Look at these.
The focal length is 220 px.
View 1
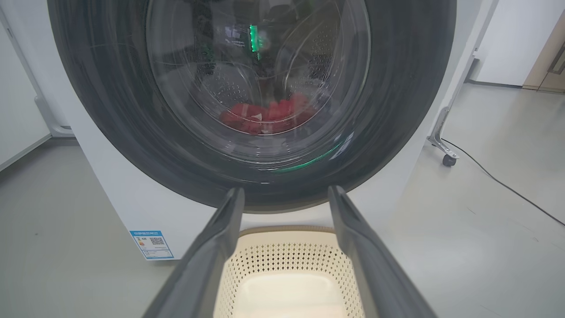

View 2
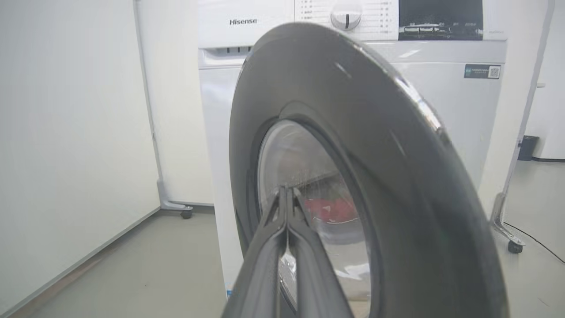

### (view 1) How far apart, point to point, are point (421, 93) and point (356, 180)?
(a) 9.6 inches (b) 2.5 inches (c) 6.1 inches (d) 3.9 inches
c

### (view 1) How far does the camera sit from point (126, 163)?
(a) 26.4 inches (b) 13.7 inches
b

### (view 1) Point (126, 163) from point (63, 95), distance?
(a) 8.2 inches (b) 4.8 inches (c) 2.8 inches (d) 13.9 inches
b

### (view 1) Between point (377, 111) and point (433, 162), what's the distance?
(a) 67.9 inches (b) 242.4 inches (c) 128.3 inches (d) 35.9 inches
d

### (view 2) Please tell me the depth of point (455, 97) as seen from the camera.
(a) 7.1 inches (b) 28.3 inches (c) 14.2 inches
c

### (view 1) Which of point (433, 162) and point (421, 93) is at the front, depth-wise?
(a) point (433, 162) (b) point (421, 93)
b

